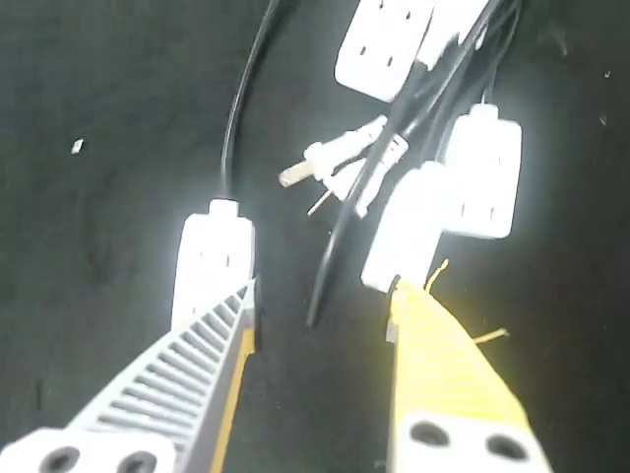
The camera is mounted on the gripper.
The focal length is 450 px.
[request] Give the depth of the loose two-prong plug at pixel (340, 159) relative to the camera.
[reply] 200 mm
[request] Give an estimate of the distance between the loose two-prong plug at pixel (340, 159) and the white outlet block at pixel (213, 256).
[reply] 70 mm
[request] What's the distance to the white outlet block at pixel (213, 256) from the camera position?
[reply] 192 mm
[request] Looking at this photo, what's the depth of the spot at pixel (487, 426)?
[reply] 75 mm
